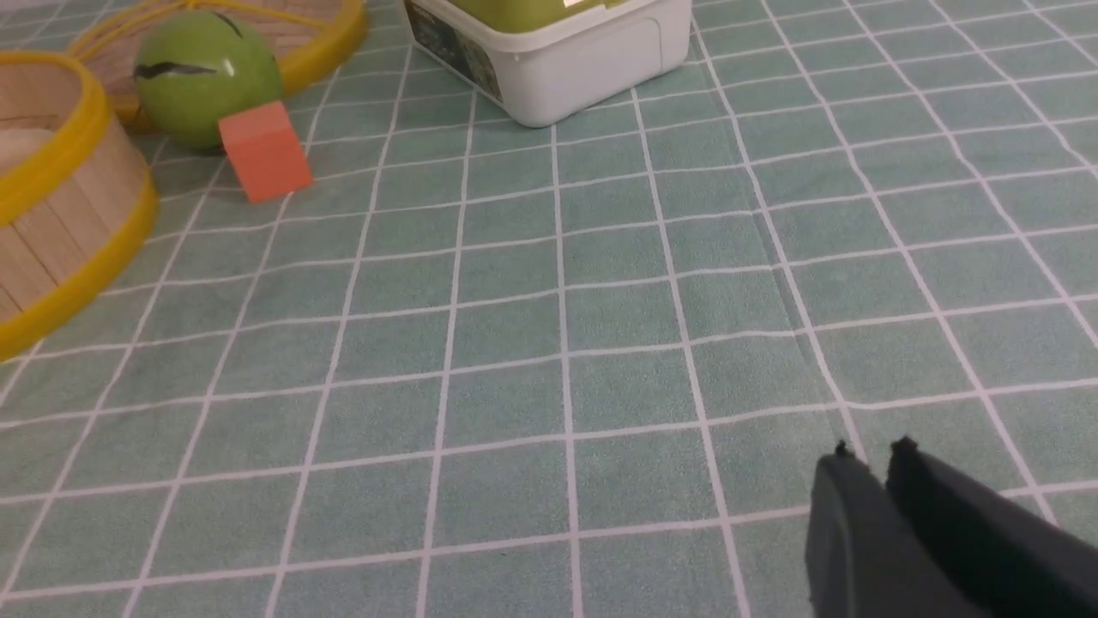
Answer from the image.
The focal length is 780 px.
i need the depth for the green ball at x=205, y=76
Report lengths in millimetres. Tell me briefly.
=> The depth of the green ball at x=205, y=76 is 426 mm.
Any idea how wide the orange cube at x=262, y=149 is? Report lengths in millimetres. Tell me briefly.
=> For the orange cube at x=262, y=149, the width is 37 mm.
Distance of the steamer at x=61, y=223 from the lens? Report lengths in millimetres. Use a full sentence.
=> From the viewpoint of this photo, the steamer at x=61, y=223 is 363 mm away.
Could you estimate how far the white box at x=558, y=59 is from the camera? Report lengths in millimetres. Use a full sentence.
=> The white box at x=558, y=59 is at a depth of 416 mm.
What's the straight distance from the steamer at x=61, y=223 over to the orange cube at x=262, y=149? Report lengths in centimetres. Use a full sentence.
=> The segment joining the steamer at x=61, y=223 and the orange cube at x=262, y=149 has a length of 9.9 cm.
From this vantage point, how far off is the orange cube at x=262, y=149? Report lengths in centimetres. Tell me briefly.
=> The depth of the orange cube at x=262, y=149 is 40.9 cm.
